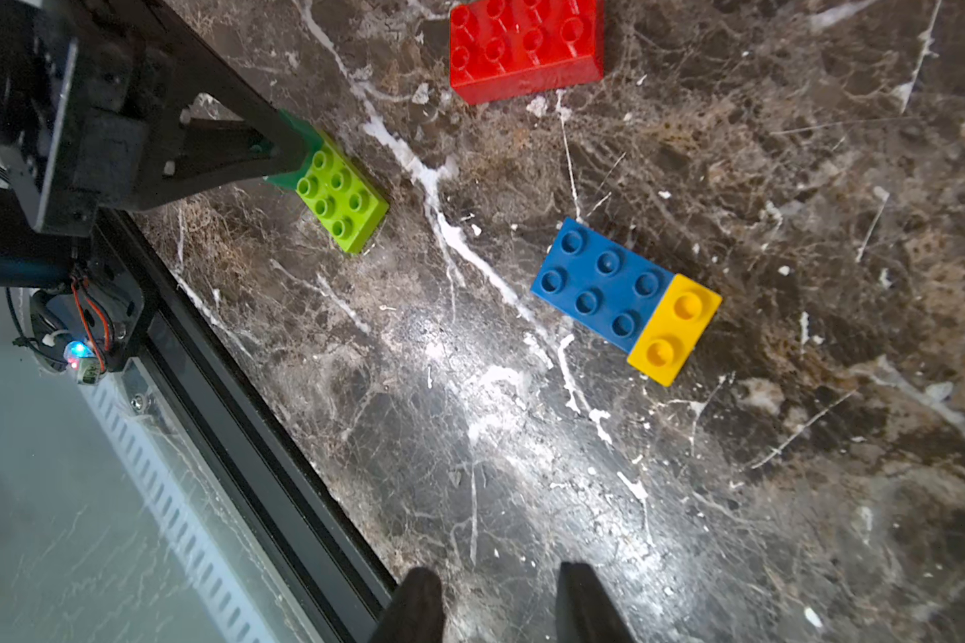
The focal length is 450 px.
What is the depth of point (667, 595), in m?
0.185
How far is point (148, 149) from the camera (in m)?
0.154
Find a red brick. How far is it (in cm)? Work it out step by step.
Location: (525, 30)
Opposite edges: (450, 52), (604, 22)
Span in the image = sqrt((604 - 450)^2 + (52 - 22)^2) = 157 px
Real span: about 6.4 cm
Depth = focal length * real span / span in the image = 450 * 6.4 / 157 = 18.3 cm
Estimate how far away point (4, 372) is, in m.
0.395
